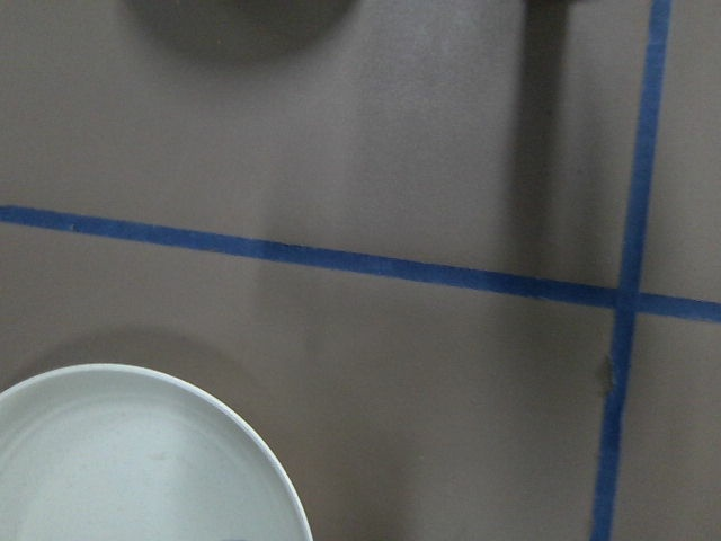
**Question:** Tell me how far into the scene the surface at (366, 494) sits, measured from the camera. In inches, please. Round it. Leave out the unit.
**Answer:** 10

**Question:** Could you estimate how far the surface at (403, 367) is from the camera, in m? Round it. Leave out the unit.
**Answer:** 0.26

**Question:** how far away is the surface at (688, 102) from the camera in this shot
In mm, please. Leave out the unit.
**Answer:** 255

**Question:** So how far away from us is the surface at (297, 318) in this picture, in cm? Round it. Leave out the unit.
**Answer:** 27

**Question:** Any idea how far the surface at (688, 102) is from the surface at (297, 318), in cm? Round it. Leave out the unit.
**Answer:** 22

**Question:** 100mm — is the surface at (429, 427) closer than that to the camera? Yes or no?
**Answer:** No.

